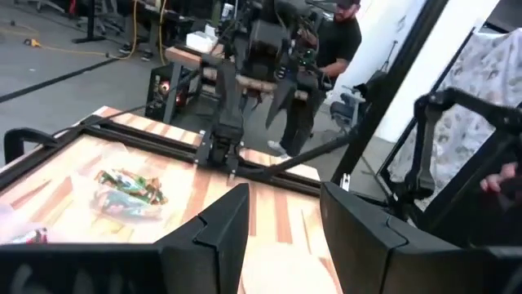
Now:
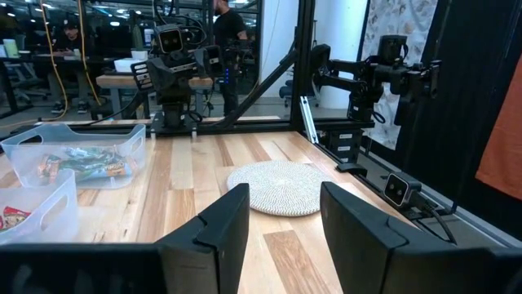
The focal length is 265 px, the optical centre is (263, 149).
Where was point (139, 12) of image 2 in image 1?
out of view
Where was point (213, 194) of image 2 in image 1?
hidden
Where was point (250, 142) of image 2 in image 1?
[280, 204]
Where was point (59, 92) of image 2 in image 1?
[131, 35]
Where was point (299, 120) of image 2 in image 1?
hidden
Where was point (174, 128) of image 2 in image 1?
[215, 164]
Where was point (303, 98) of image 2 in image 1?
[345, 176]
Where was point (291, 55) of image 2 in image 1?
[351, 135]
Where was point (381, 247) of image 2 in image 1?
on the gripper
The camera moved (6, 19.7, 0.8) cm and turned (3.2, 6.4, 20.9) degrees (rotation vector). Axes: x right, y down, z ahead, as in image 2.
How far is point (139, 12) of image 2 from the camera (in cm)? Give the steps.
Match in image 1: out of view, so can't triangulate
Depth ≈ 344.0 cm
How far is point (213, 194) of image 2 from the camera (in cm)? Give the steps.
Match in image 1: hidden, so can't triangulate
Depth ≈ 45.7 cm
